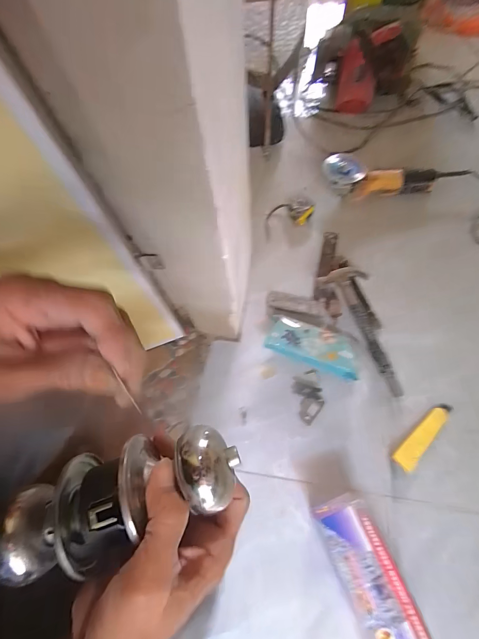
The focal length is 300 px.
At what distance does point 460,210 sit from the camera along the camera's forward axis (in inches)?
29.21

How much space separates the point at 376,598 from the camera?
1.335 feet

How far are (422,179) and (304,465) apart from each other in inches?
29.44

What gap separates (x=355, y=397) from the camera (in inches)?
22.65

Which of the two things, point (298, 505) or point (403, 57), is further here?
point (403, 57)

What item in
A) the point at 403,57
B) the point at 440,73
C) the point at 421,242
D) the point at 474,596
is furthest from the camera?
the point at 440,73

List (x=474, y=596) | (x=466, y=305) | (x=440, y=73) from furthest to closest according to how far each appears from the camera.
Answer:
(x=440, y=73) > (x=466, y=305) > (x=474, y=596)

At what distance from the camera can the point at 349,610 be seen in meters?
0.456

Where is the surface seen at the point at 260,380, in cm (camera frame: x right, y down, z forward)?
(4.4, 12.6, 61.4)

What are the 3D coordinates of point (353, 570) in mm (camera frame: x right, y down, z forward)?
(162, 356, 421)

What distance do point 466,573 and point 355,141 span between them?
1025 millimetres

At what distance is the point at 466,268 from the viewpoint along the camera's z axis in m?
0.690

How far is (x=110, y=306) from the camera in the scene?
0.513 ft

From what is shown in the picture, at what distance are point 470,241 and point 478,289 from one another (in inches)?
5.28

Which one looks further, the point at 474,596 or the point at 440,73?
the point at 440,73

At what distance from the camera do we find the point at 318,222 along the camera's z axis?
75.9 cm

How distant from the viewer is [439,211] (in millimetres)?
749

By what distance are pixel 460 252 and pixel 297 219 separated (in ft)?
1.298

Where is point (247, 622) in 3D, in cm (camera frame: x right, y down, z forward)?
(1.3, 48.0, 47.0)

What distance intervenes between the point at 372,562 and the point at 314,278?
512 millimetres

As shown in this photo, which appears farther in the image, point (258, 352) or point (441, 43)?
point (441, 43)

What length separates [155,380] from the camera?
605mm

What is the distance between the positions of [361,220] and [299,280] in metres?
0.249
